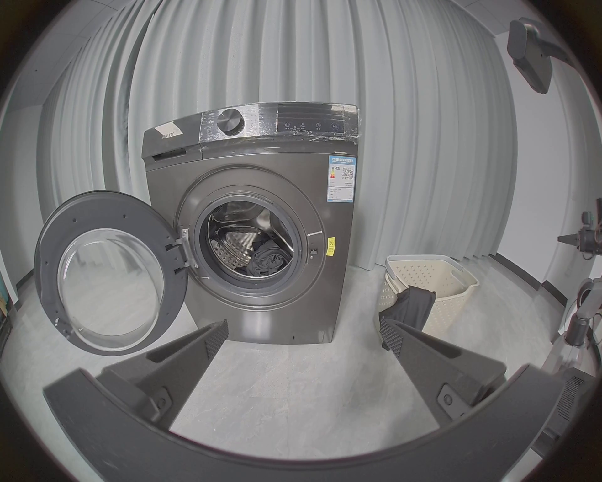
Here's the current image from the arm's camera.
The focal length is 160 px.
Q1. From which side should air be blown at the black garment at (412, 307) to move it away from the photo's middle, right or left?
1: left 2: right
A1. 1: left

Q2. Would the black garment at (412, 307) be right of centre in a horizontally flipped copy of this image?
1: no 2: yes
A2. 1: no

